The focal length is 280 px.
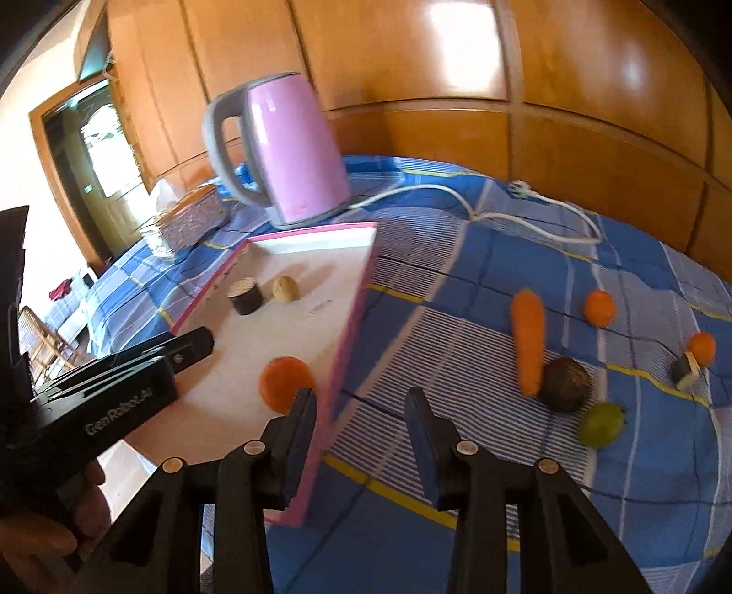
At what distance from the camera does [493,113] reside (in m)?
0.320

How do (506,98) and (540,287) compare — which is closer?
(540,287)

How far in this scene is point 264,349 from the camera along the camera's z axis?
237 millimetres

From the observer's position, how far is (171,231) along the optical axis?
0.426 m

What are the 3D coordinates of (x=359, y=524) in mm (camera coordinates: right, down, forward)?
(0, 117, 129)

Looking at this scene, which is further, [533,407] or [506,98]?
[506,98]

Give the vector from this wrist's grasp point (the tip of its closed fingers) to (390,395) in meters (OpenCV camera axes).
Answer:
(0.020, 0.016, 0.058)

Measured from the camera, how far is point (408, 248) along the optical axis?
311 millimetres

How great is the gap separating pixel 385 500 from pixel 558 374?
0.137m

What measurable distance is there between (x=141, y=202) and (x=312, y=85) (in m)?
3.784

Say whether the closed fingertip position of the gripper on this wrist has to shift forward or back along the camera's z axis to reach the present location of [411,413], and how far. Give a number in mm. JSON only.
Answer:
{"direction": "back", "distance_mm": 26}

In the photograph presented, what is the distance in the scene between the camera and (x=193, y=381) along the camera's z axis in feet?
0.739

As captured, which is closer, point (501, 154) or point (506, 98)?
point (506, 98)

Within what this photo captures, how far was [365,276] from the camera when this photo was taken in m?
0.254

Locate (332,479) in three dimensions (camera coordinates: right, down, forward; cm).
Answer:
(-1.7, 9.8, 15.1)

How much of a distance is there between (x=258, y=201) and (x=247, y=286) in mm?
163

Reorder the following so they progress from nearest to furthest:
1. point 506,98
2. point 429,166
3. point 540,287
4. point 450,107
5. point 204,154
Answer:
1. point 540,287
2. point 506,98
3. point 450,107
4. point 429,166
5. point 204,154

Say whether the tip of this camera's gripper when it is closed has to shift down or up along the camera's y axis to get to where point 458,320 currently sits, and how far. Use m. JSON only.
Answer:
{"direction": "up", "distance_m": 0.035}

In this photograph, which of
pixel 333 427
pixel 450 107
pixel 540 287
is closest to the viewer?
pixel 333 427

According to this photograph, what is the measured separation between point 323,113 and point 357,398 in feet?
1.248

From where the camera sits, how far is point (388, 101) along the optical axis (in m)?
0.391

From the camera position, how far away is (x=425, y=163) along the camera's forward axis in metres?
0.432

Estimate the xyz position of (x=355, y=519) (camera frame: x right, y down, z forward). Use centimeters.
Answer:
(-0.2, 11.5, 13.1)

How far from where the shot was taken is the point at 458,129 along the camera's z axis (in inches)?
14.63

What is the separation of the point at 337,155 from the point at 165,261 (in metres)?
0.407

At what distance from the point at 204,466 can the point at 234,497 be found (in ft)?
0.070

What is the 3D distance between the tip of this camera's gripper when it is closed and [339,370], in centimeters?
6.7
